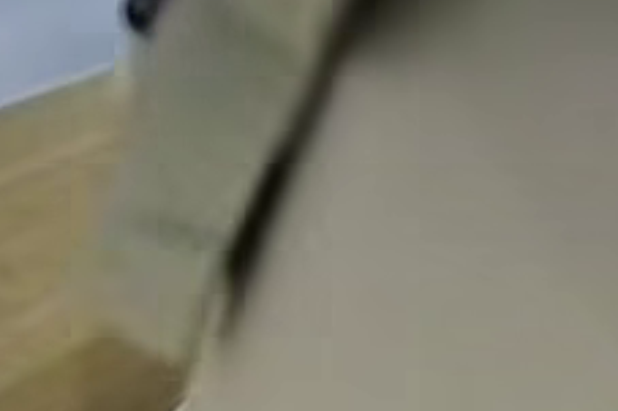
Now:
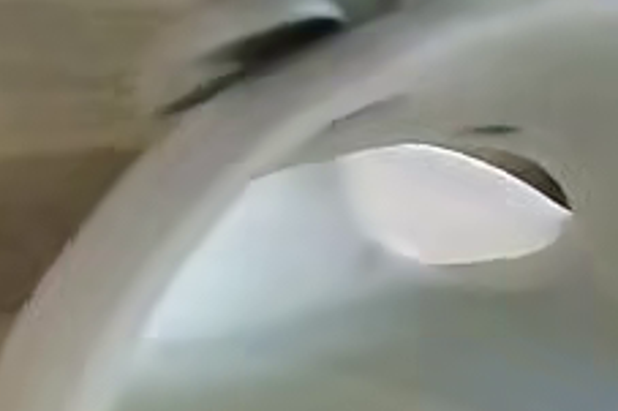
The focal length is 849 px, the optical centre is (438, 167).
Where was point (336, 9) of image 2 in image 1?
moved
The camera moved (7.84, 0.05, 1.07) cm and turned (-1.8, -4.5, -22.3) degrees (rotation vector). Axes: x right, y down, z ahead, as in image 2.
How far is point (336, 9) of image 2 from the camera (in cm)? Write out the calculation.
Match in image 1: it moved, so can't triangulate
Depth by eye ≈ 12.3 cm
